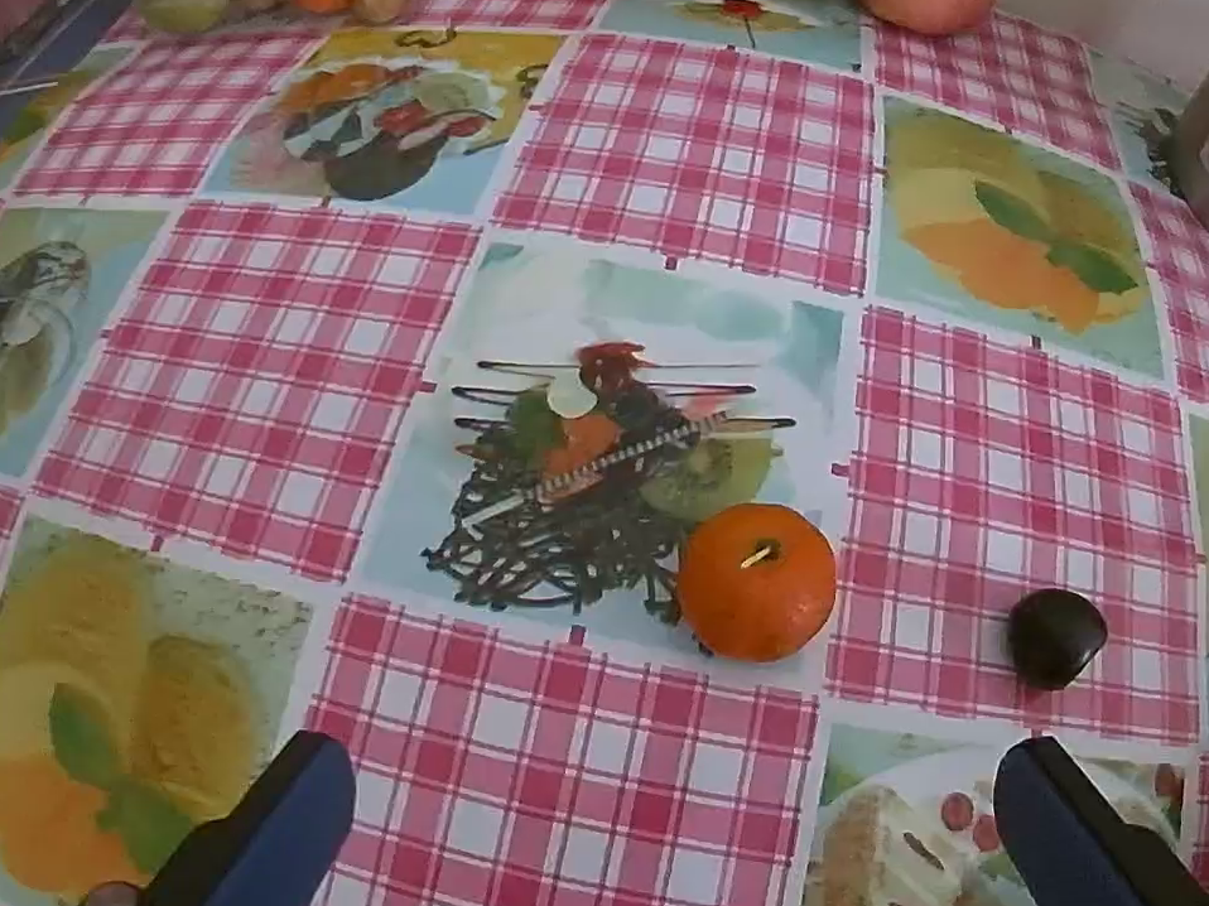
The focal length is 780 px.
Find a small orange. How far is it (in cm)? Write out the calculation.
Location: (755, 582)
Endpoints: (678, 573), (834, 590)
Span in the image = √((834 - 678)² + (590 - 573)²) = 157 px
Actual span ≈ 3.5 cm
Distance from the camera = focal length · actual span / span in the image = 780 · 3.5 / 157 = 17.4 cm
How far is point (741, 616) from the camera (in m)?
0.167
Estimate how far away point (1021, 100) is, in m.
0.296
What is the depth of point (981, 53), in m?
0.314
